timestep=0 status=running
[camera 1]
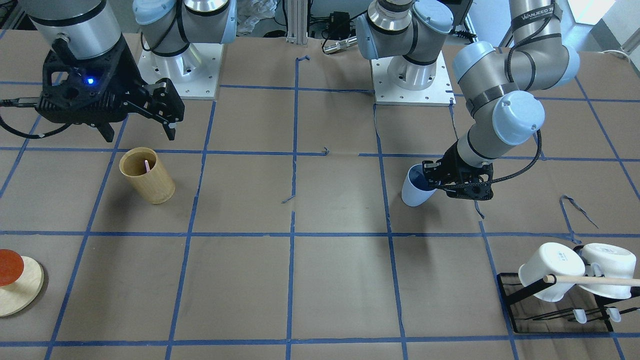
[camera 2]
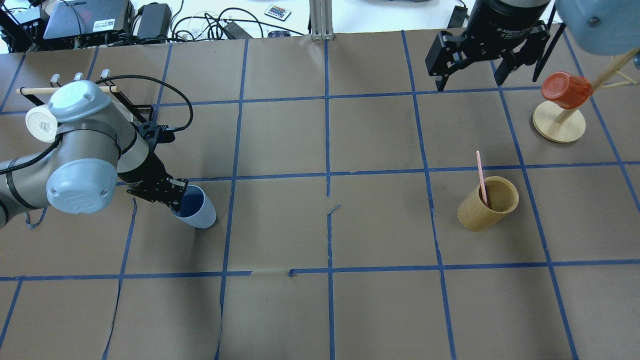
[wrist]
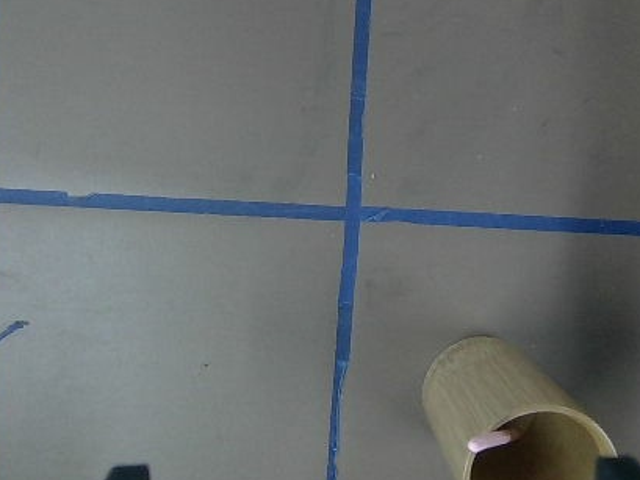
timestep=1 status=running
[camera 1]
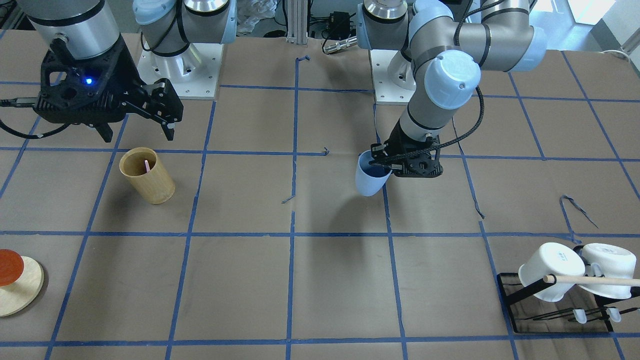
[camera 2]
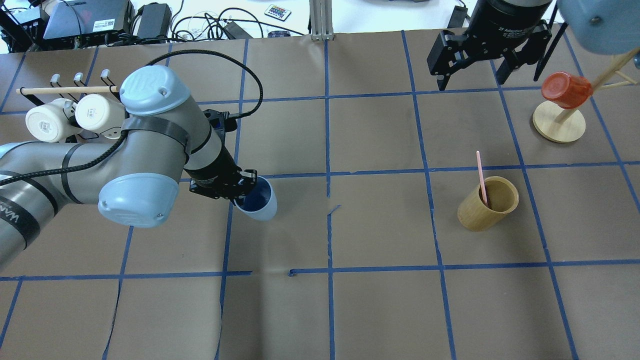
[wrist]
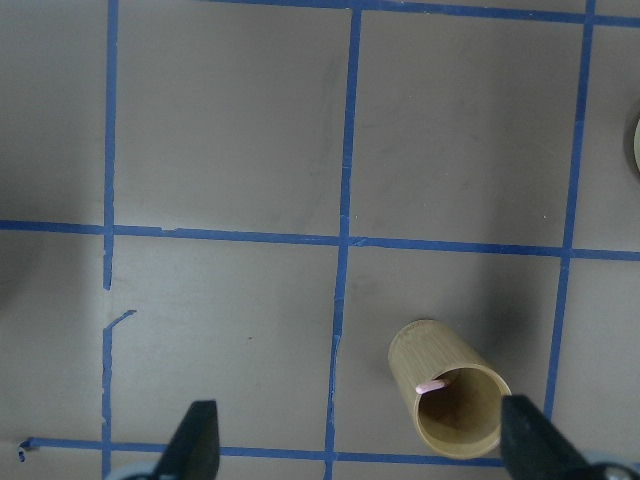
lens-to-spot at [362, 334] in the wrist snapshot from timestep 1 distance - 501 mm
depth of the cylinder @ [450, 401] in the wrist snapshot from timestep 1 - 469 mm
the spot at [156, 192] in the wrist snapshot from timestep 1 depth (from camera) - 483 mm
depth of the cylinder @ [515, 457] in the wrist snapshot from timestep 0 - 482 mm
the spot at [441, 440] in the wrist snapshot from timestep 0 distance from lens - 440 mm
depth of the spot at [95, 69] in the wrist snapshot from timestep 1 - 469 mm
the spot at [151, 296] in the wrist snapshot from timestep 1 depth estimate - 494 mm
